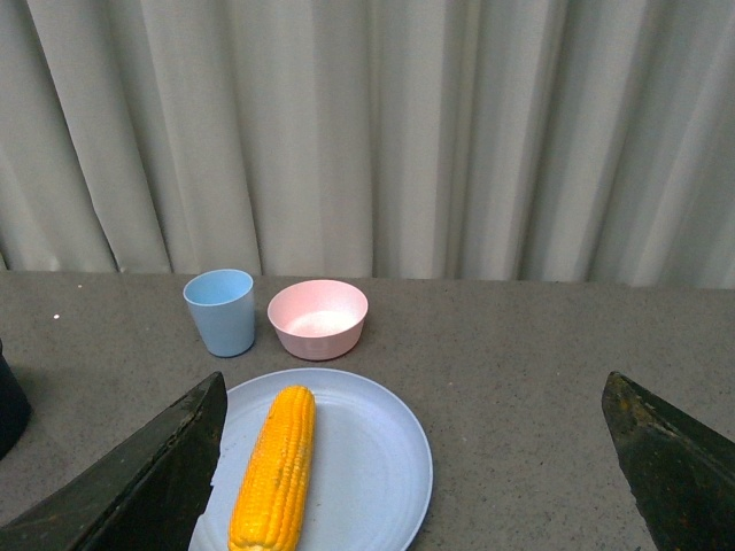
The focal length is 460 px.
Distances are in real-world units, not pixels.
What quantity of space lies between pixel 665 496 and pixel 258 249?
26.26 inches

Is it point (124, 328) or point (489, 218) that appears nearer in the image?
point (124, 328)

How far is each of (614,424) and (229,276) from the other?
1.683 ft

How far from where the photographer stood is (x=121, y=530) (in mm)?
64

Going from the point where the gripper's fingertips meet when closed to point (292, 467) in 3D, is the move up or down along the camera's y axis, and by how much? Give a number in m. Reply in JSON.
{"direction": "down", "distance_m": 0.123}

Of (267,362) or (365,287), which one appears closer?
(267,362)

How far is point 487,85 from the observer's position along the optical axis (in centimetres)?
58.7

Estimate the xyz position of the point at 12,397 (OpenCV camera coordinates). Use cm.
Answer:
(-34.3, 11.3, 43.6)

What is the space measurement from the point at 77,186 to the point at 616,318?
77.3cm

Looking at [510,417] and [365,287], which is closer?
[510,417]

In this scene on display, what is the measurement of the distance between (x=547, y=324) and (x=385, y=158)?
12.25 inches

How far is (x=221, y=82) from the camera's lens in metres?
0.558

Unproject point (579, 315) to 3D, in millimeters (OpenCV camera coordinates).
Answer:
(284, 46, 613)

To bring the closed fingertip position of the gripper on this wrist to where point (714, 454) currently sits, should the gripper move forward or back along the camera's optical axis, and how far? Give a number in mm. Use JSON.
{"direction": "back", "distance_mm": 28}

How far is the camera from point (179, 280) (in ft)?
2.289

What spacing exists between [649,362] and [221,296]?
512 millimetres

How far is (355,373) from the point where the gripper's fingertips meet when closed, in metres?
0.423

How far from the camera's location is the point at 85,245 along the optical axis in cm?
70.2

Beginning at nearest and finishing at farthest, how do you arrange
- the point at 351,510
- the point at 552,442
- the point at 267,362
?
the point at 351,510
the point at 552,442
the point at 267,362

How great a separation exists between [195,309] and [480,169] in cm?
42.1

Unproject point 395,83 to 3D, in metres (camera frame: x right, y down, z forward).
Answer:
(0.035, -0.251, 0.578)

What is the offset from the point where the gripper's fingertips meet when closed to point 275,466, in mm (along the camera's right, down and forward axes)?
(-79, 120, 249)

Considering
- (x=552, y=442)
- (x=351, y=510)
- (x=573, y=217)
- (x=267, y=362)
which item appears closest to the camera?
(x=351, y=510)

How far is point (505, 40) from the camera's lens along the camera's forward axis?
1.802 ft

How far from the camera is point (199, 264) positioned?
69.6 centimetres

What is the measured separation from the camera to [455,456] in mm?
417

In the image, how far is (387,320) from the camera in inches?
23.70
